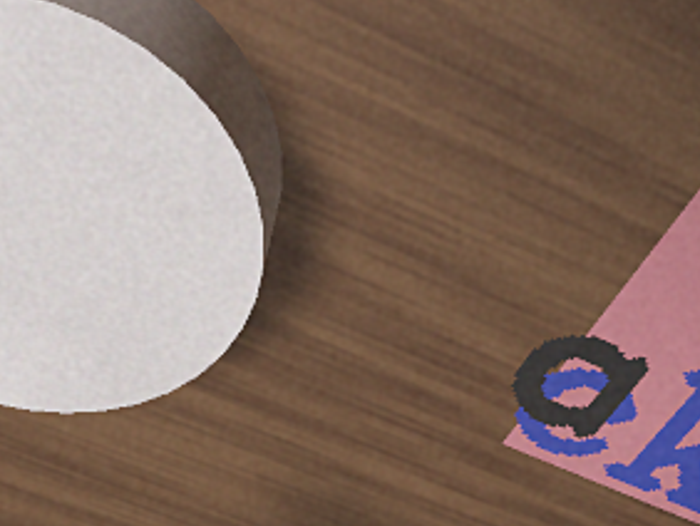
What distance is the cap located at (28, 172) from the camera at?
around 11.8 cm
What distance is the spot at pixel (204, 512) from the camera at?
around 16.6 cm
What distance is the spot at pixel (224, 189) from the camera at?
around 11.8 cm
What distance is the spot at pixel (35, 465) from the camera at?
around 16.3 cm
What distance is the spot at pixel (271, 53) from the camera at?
around 12.6 cm
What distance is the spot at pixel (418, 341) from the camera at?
around 14.6 cm
